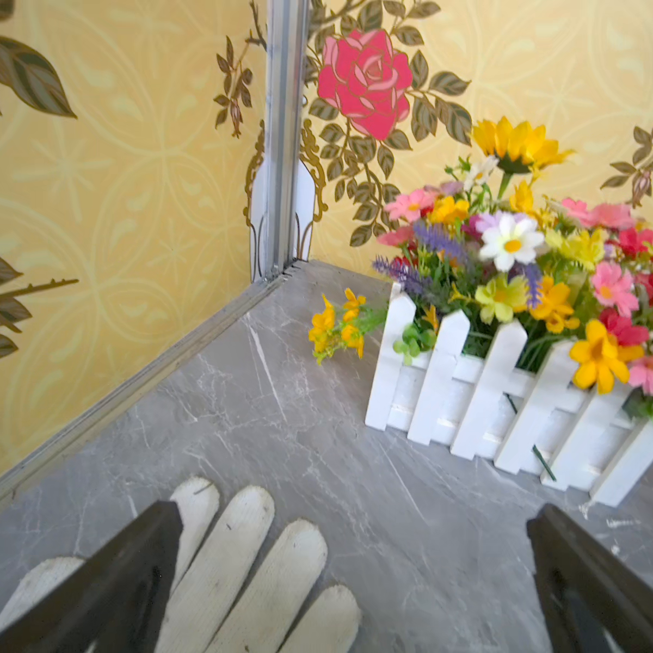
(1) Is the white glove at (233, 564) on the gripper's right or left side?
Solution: left
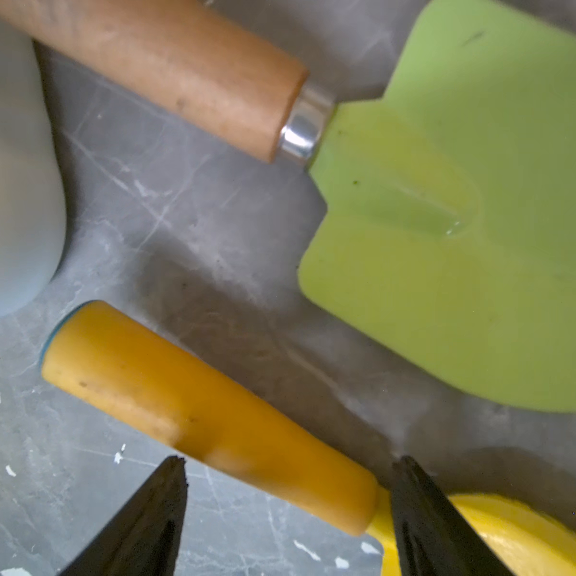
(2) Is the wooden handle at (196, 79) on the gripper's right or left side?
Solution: left
